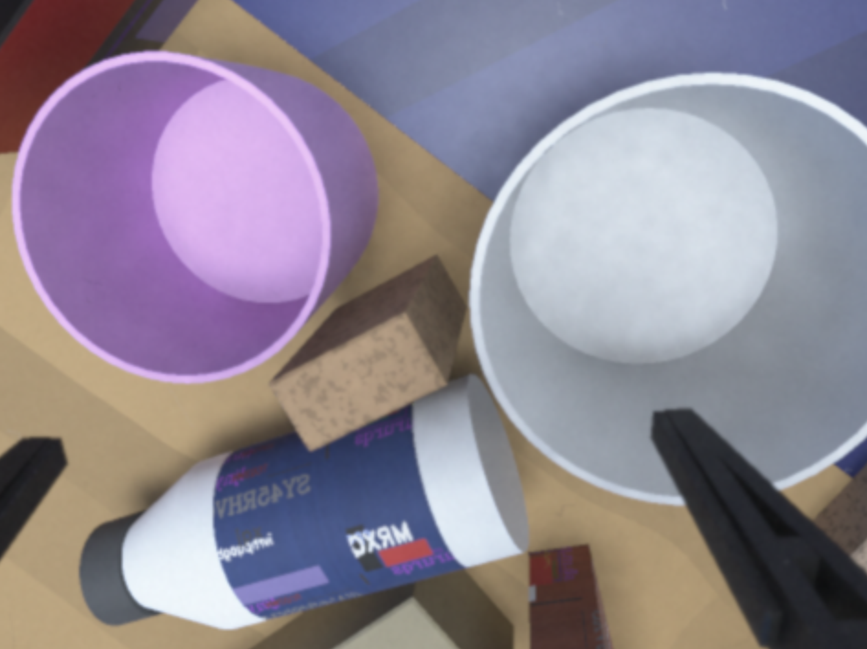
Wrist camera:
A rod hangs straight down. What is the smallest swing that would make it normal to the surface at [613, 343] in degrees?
approx. 0 degrees
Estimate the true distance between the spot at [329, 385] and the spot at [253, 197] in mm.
approx. 75 mm
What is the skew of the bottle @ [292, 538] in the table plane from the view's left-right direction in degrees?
approx. 21 degrees
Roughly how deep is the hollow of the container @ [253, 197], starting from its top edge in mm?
approx. 56 mm
